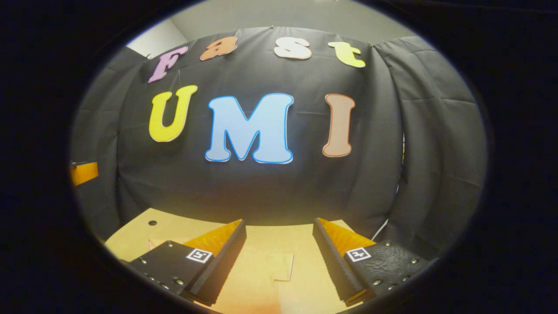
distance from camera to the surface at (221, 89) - 52cm
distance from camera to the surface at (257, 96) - 53cm
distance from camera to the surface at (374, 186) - 57cm
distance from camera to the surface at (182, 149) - 51cm
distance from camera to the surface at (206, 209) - 56cm
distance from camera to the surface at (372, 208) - 56cm
